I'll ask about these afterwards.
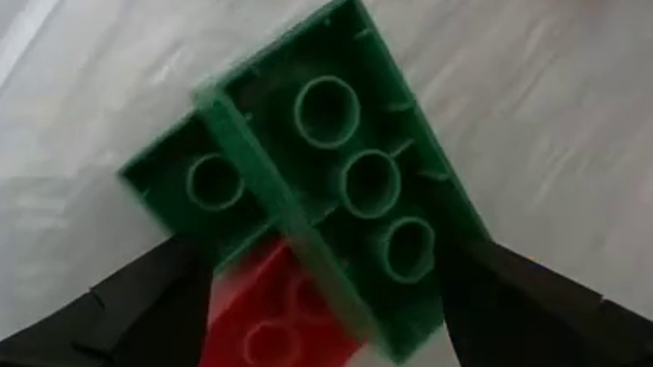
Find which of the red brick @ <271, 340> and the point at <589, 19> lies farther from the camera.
The point at <589, 19>.
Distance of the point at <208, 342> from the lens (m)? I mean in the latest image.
Approx. 0.122 meters.
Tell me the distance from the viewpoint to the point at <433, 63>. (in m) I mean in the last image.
Approx. 0.157 meters.
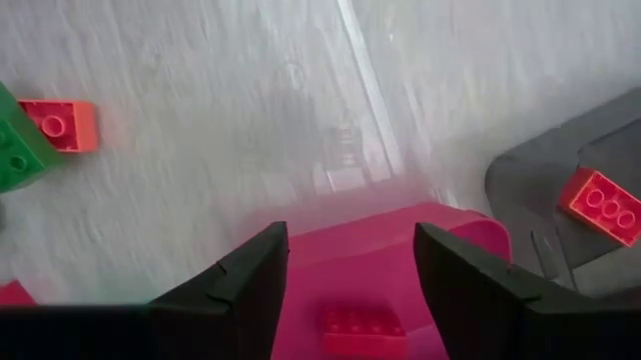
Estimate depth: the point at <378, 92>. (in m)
Approx. 0.238 meters.
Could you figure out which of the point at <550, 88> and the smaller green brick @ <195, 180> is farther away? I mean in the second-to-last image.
The point at <550, 88>.
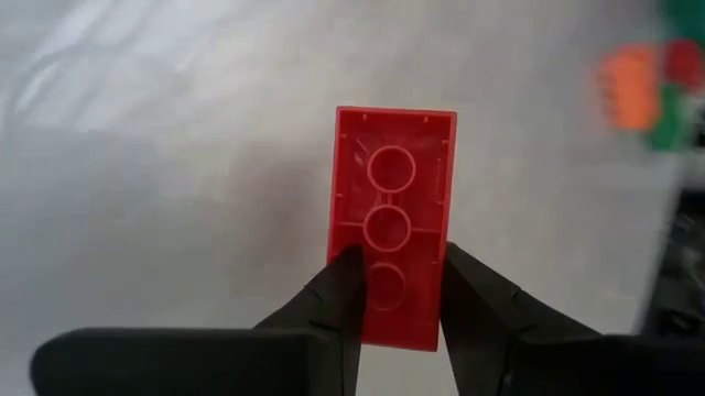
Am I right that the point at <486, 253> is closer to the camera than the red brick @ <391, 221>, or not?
No.
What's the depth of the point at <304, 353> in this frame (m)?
Approx. 0.044 meters.
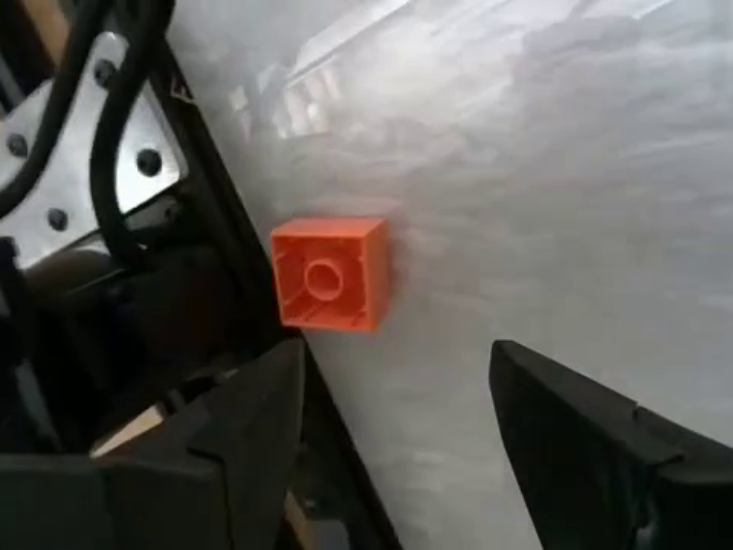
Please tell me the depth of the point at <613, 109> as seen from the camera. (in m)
Approx. 0.138 meters.
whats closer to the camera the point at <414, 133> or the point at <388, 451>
The point at <414, 133>.
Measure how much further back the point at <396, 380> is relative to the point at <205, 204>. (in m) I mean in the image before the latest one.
Approx. 0.060 meters.
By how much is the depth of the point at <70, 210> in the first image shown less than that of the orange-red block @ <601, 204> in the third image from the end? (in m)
0.107 meters.
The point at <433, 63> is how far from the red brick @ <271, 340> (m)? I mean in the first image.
Approx. 0.087 meters.
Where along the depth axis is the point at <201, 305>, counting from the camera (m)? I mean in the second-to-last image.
Approx. 0.128 meters.
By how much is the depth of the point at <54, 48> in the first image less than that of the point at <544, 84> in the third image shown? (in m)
0.119 meters.
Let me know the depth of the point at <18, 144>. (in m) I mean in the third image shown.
Approx. 0.097 meters.
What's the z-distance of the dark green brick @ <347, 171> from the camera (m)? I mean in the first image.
Approx. 0.108 meters.
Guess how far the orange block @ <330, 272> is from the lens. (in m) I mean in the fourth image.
Approx. 0.164 meters.
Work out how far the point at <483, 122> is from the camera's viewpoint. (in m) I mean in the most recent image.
Approx. 0.149 meters.
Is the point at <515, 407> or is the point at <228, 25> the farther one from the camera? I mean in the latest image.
The point at <228, 25>.
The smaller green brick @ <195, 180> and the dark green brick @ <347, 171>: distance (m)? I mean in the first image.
Approx. 0.032 meters.
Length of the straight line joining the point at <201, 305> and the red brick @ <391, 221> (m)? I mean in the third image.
Approx. 0.079 meters.
